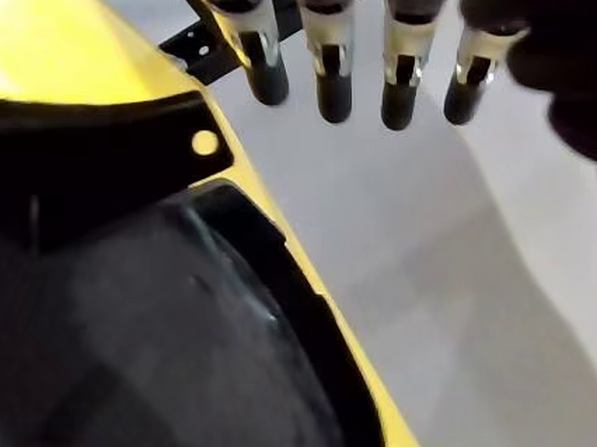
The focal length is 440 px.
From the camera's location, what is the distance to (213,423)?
0.437 feet

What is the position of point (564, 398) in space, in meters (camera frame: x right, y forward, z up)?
(0.375, 0.565, -0.249)

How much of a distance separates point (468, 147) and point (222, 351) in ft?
1.87

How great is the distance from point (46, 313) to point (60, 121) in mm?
57

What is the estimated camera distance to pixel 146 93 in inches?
10.17

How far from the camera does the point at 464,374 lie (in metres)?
0.60

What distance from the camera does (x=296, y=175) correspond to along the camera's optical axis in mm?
673

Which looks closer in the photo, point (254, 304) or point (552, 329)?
point (254, 304)

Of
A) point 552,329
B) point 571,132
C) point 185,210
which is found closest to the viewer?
point 571,132

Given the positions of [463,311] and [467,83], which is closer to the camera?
[467,83]

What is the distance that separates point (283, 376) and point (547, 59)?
145 mm

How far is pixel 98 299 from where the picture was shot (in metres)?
0.12

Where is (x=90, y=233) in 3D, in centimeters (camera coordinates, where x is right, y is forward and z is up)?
(-5.6, 13.1, -0.3)

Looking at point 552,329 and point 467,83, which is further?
point 552,329

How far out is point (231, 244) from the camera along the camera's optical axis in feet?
0.67

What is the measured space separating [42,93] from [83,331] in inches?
3.83

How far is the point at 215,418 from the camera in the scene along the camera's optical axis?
0.442 feet

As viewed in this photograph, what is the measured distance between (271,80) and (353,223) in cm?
48.2

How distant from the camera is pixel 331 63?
0.19 meters

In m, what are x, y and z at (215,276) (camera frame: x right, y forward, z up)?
(-0.031, 0.175, -0.021)

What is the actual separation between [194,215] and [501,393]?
572 mm

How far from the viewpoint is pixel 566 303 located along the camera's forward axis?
1.888ft

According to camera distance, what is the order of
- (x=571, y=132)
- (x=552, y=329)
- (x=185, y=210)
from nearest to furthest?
1. (x=571, y=132)
2. (x=185, y=210)
3. (x=552, y=329)
